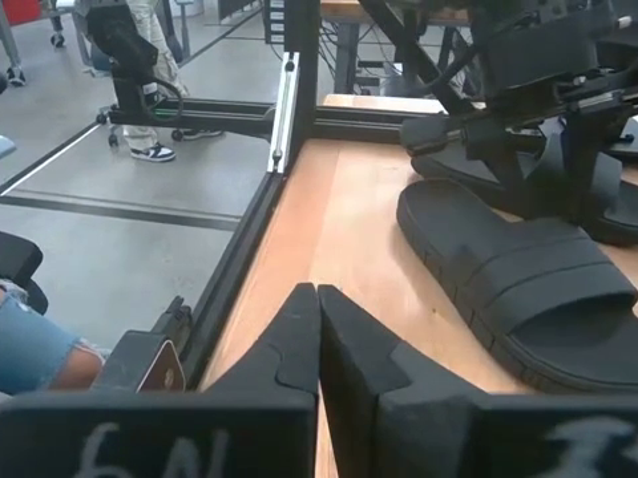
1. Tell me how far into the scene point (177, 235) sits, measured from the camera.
69.7 inches.
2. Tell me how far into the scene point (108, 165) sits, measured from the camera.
90.5 inches.
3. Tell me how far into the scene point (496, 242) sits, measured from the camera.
13.1 inches.
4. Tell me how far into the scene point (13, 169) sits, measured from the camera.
85.2 inches.
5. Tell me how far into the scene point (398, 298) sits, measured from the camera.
13.4 inches.
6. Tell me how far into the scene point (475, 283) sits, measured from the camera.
11.8 inches.
